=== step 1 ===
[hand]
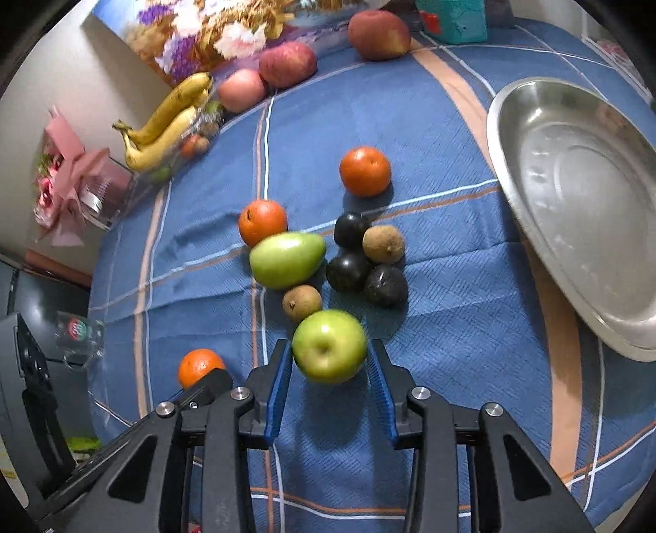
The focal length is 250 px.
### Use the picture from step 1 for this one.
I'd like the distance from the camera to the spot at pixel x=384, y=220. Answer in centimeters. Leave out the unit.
16.8

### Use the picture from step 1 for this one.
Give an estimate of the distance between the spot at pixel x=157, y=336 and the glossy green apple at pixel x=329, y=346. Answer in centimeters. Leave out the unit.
25.1

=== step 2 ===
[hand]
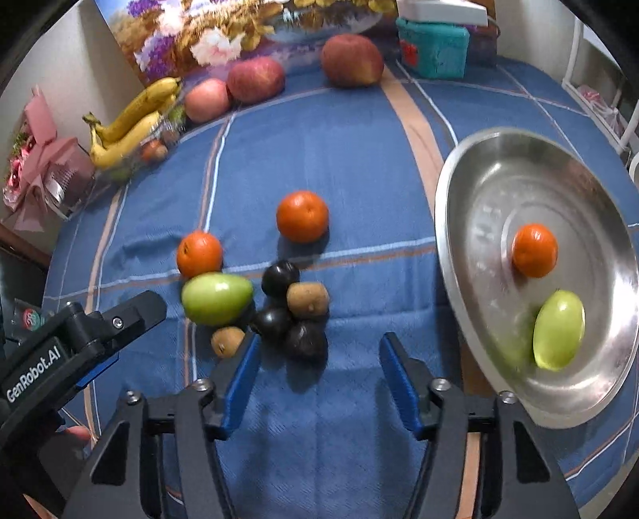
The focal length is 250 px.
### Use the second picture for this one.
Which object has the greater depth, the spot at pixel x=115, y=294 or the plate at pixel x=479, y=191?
spot at pixel x=115, y=294

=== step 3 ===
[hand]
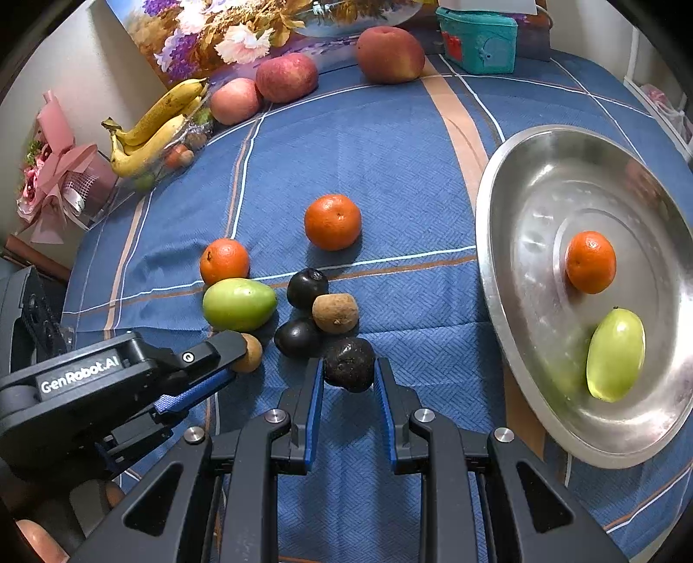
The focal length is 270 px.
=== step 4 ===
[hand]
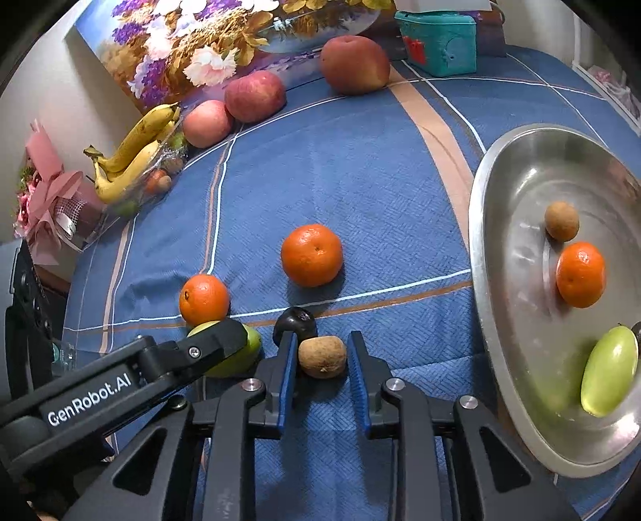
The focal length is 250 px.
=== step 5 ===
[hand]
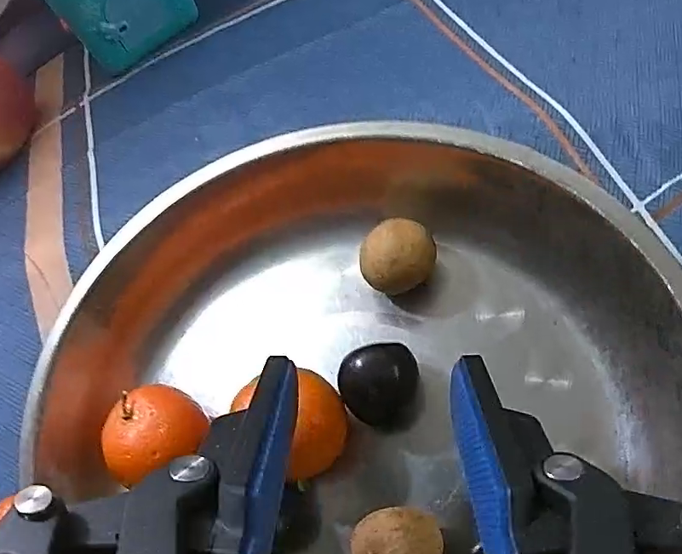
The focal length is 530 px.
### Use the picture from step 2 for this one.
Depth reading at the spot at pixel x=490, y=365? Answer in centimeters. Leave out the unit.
9.6

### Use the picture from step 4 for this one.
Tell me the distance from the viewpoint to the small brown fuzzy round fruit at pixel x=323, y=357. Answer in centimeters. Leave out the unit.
12.0

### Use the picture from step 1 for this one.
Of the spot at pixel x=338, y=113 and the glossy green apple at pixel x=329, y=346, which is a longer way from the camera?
spot at pixel x=338, y=113

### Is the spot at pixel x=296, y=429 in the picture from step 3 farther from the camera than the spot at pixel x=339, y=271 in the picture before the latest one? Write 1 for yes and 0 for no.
0

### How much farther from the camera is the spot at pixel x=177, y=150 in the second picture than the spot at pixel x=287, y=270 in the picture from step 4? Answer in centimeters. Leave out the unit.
13.5

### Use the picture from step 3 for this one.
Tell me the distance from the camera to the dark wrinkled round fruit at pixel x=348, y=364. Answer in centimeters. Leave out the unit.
11.8

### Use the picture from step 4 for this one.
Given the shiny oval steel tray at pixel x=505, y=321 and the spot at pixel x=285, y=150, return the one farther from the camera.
spot at pixel x=285, y=150

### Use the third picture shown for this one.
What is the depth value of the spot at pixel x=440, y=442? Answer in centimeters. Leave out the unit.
6.5

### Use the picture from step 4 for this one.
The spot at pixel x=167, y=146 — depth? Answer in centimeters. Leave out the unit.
25.6

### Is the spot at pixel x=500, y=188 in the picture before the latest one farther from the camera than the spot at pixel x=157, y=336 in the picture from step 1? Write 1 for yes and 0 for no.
0

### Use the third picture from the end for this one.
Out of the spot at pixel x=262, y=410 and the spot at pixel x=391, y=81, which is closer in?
spot at pixel x=262, y=410

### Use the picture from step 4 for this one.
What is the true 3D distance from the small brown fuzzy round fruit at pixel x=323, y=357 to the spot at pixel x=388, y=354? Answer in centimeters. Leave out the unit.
3.7

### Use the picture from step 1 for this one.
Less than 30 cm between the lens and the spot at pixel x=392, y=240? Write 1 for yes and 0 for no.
1

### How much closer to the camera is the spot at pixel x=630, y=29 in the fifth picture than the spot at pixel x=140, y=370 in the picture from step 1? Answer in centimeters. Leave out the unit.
4.3

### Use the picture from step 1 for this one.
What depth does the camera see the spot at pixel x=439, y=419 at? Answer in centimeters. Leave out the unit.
6.2

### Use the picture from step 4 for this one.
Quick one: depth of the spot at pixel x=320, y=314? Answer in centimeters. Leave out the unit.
15.0

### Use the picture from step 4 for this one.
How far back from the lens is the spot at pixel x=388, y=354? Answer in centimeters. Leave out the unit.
12.7

